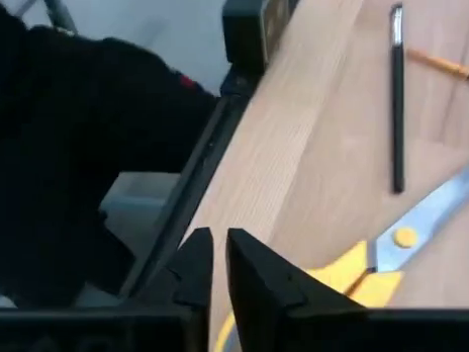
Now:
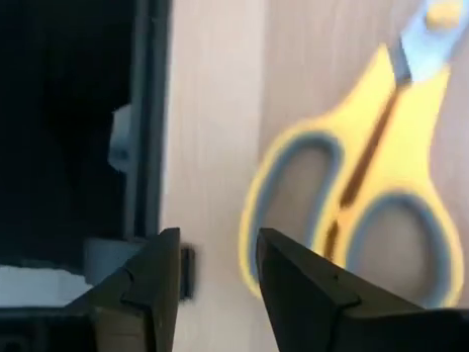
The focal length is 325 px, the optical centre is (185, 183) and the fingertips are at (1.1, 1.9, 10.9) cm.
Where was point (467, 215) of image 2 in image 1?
out of view
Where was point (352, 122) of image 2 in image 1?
[334, 280]
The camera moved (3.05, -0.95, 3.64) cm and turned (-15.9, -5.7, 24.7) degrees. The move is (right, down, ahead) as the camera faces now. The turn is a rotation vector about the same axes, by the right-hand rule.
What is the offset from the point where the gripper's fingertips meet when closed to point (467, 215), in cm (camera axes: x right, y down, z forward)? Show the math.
Same point in image 1: out of view, so can't triangulate
Estimated depth ≈ 10.3 cm
Right of the camera ≈ 9.1 cm
Down from the camera ≈ 1.1 cm
From the fingertips = (right, down, depth) − fingertips = (9.1, 1.1, 10.3) − (1.1, 1.9, 10.9) = (8.0, -0.8, -0.6) cm
Would closing now pinch that exact spot? no
